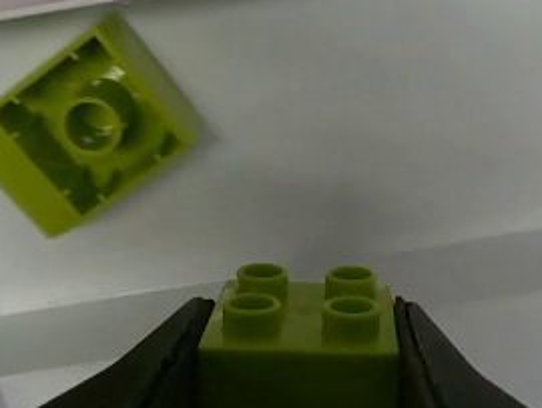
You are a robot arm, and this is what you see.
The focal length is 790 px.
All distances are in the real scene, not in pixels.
Distance, the spot at column 444, row 125 to the spot at column 31, row 135?
=> About 9.6 centimetres apart.
Say which is nearer to the lens: the spot at column 522, row 374 or the spot at column 496, row 71.
=> It's the spot at column 496, row 71.
At what distance from the camera does the spot at column 444, row 125 appear?
=> Close to 19.2 centimetres.
depth from camera for the spot at column 29, row 61
=> The spot at column 29, row 61 sits about 18.8 centimetres away.
Along the viewing direction, how far away is the spot at column 31, row 135?
=> Its depth is about 17.7 centimetres.
